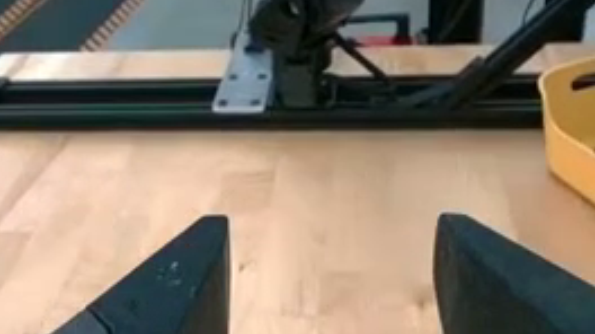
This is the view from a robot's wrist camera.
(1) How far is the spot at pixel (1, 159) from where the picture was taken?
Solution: Depth: 68 cm.
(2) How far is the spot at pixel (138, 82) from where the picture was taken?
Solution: Depth: 76 cm.
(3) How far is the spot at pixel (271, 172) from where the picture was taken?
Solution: Depth: 64 cm.
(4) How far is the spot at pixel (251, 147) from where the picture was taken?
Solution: Depth: 67 cm.
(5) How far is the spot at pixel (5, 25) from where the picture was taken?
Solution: Depth: 316 cm.
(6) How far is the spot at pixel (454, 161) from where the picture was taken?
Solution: Depth: 64 cm.
